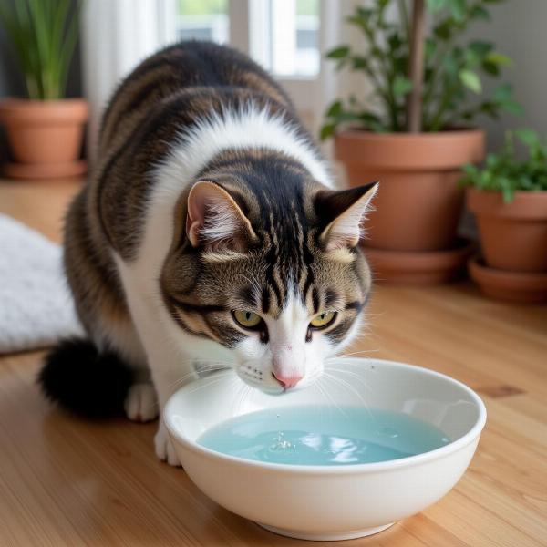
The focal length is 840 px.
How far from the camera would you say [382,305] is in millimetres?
2090

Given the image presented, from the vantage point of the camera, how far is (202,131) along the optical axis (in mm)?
1345

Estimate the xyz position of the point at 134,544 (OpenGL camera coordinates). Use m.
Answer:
(-0.18, -0.34, -1.07)

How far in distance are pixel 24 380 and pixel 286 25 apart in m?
2.24

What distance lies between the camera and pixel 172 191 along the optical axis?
1.28 m

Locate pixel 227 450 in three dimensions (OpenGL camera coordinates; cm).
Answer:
(-6, -24, -113)

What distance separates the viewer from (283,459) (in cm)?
111

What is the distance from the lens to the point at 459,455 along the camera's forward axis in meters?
0.98

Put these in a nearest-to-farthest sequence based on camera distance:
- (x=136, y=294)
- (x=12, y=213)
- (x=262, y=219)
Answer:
(x=262, y=219) < (x=136, y=294) < (x=12, y=213)

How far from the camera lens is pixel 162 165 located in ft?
4.33

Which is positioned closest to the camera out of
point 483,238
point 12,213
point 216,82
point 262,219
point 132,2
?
point 262,219

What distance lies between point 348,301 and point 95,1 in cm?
339

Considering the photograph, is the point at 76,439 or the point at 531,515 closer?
the point at 531,515

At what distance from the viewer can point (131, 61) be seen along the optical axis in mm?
3955

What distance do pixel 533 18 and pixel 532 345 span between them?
104 cm

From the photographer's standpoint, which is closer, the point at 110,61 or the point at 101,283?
the point at 101,283

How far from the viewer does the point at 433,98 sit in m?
2.44

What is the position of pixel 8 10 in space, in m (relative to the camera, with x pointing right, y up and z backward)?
(-1.37, 1.36, -4.36)

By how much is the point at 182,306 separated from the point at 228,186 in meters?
0.19

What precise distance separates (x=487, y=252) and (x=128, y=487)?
4.11 ft

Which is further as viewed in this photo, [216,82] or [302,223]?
[216,82]

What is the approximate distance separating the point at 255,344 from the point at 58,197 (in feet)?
9.24

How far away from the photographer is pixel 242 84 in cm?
159
